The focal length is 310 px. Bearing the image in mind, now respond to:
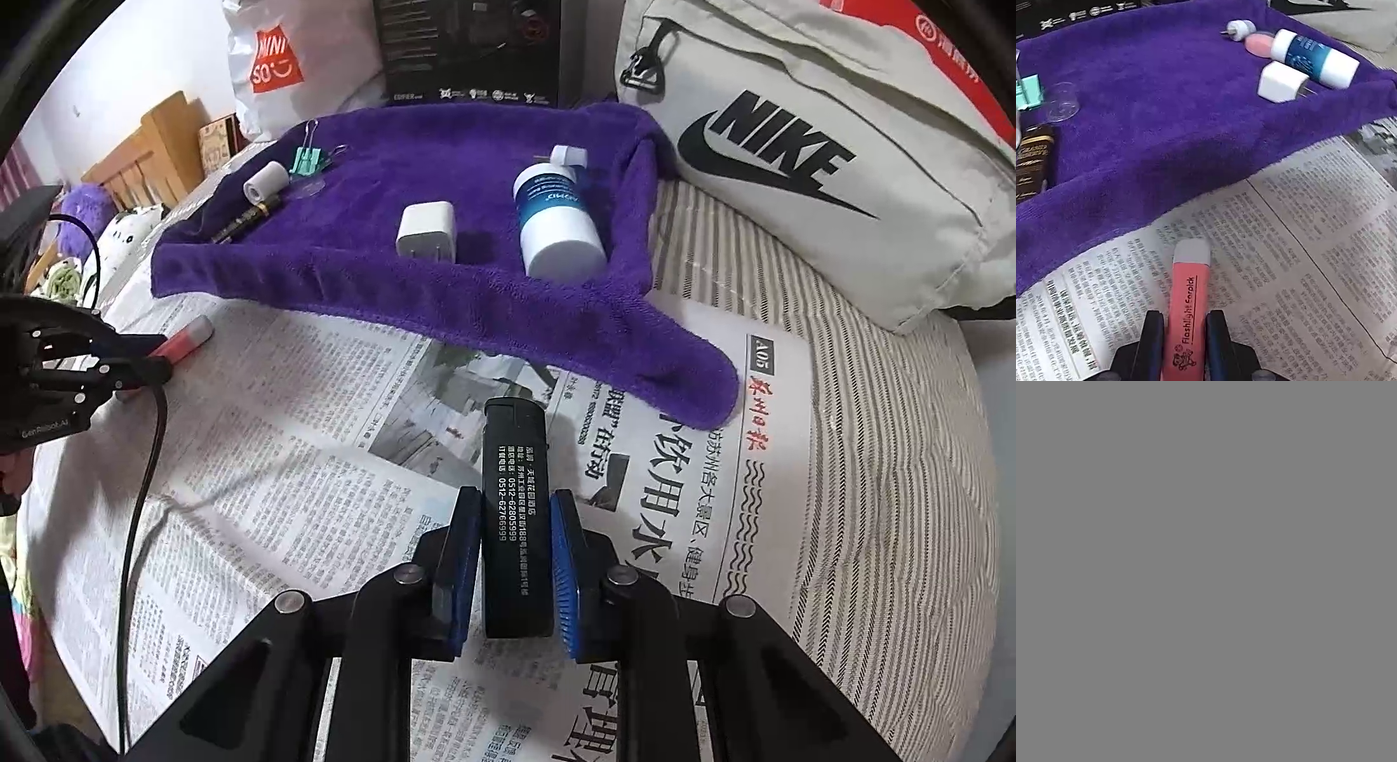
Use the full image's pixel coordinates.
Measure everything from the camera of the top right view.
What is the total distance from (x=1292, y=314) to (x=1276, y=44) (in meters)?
0.22

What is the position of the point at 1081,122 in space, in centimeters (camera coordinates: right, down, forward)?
(-8.4, -4.9, 19.6)

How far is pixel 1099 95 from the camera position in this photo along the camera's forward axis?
217 millimetres

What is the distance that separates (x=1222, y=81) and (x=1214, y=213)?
12.9cm

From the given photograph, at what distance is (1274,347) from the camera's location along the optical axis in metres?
0.12

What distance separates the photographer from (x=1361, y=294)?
0.14 meters

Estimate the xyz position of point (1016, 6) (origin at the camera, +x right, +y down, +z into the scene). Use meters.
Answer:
(-0.213, -0.233, 0.266)

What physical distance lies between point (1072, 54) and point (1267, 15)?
21.3 cm

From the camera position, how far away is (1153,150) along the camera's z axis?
13.5 cm

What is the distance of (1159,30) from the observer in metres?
0.29

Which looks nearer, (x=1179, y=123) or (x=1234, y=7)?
(x=1179, y=123)

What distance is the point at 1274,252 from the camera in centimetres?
14.9

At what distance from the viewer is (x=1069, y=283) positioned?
0.13 m

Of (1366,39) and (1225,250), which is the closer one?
(1225,250)

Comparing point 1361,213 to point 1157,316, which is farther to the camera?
point 1361,213

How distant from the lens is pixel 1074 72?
242 mm

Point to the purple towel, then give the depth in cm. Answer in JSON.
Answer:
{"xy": [1138, 111], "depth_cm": 20.6}

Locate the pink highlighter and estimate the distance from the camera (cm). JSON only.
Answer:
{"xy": [1188, 325], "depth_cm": 10.8}
